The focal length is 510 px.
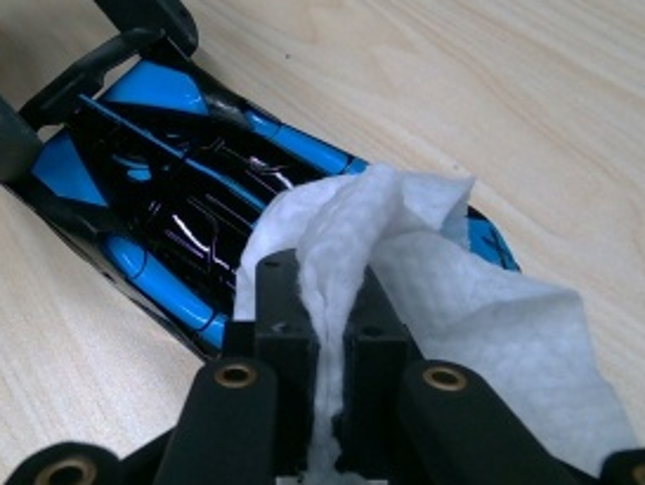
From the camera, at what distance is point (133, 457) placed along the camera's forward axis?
0.06 m

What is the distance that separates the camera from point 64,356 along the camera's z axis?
13.5cm

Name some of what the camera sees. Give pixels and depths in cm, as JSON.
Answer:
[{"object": "white wipe", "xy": [419, 292], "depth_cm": 10.0}]

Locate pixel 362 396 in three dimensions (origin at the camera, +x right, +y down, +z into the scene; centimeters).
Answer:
(0.6, 2.2, 7.5)

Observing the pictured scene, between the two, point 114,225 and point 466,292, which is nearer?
point 466,292

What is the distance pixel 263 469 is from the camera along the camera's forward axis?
52 mm

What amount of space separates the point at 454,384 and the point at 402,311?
30 millimetres

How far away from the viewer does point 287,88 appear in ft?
0.61

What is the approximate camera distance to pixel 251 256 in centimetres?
9.9

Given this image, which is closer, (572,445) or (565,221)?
(572,445)

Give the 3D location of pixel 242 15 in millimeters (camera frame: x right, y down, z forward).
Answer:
(-33, -93, 210)

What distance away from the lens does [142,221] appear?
0.414 ft

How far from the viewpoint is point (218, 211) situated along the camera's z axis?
5.05 inches

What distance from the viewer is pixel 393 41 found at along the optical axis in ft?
0.64

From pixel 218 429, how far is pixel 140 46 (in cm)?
13.2

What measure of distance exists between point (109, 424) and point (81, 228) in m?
0.05

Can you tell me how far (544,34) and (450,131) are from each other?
57 mm

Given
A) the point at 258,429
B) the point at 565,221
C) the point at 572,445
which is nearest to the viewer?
the point at 258,429
